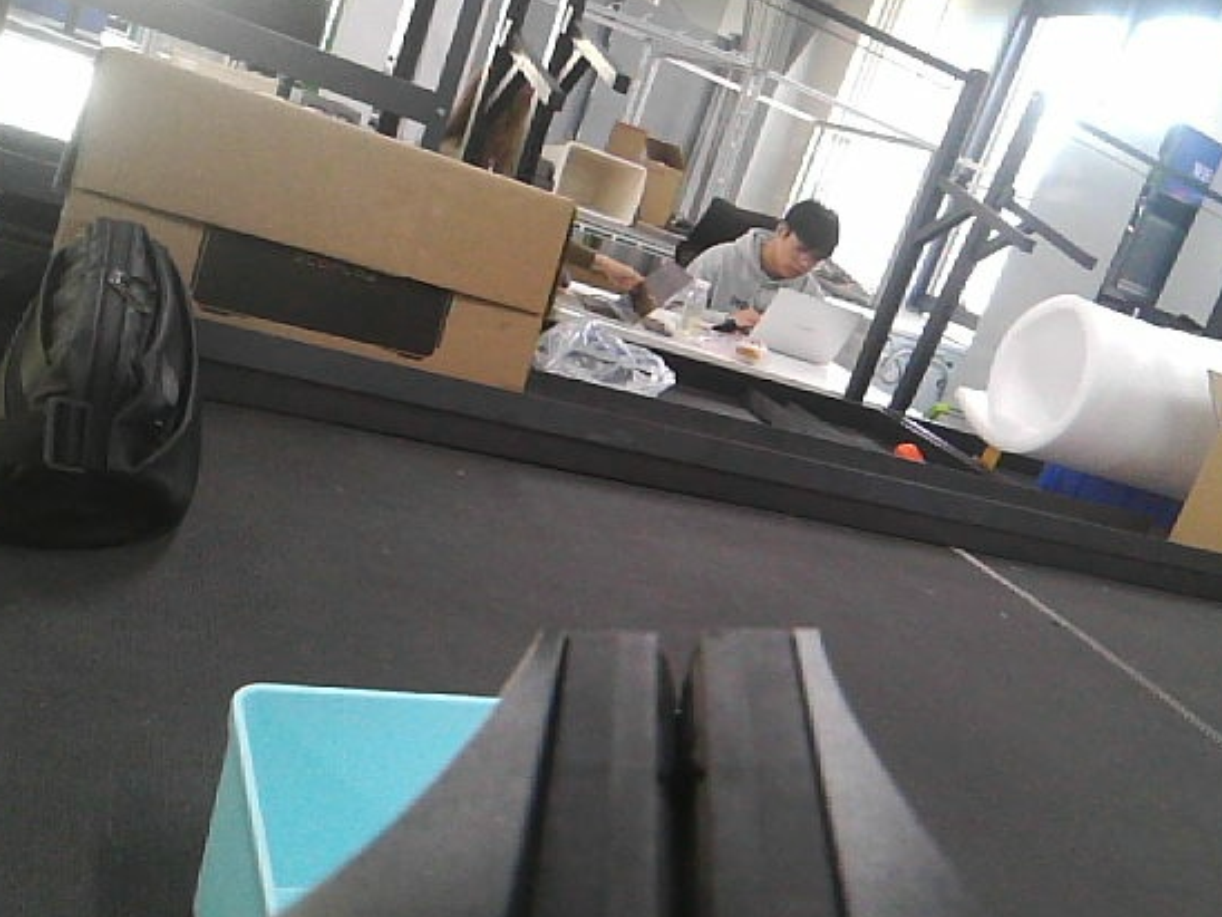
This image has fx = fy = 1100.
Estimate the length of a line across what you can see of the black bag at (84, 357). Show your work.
Real size ≈ 22.8 cm
Opposite edges: (84, 233), (84, 545)
Size in the image = 545 − 233 = 312 px
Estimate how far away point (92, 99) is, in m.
1.02
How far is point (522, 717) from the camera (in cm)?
9.8
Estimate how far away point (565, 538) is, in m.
1.06
